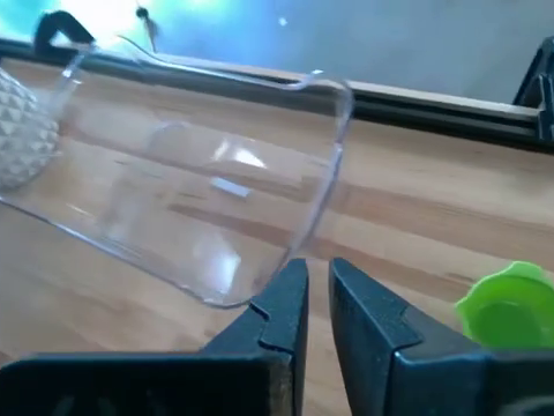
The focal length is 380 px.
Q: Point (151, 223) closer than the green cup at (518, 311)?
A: No
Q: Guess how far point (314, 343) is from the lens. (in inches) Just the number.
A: 11.2
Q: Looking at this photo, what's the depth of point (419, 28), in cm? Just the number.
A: 120.2
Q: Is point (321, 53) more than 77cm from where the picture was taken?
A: Yes
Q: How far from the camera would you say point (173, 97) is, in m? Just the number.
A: 0.436
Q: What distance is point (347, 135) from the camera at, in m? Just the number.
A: 0.354
